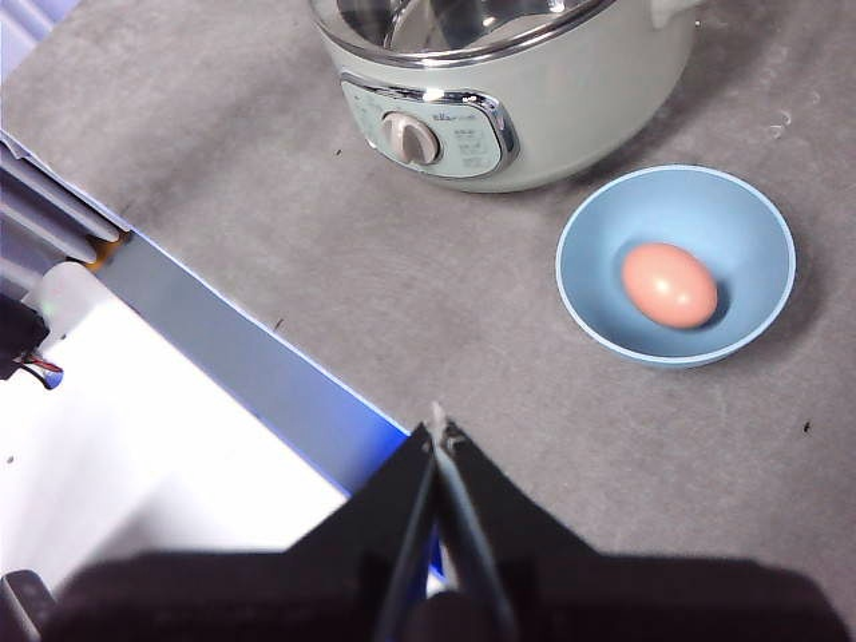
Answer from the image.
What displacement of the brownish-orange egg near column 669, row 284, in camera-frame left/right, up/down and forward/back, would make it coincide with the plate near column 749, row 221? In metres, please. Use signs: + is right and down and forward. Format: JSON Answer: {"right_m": 0.043, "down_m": -0.035, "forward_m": -0.004}
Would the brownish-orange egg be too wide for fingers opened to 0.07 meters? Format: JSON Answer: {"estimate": false}
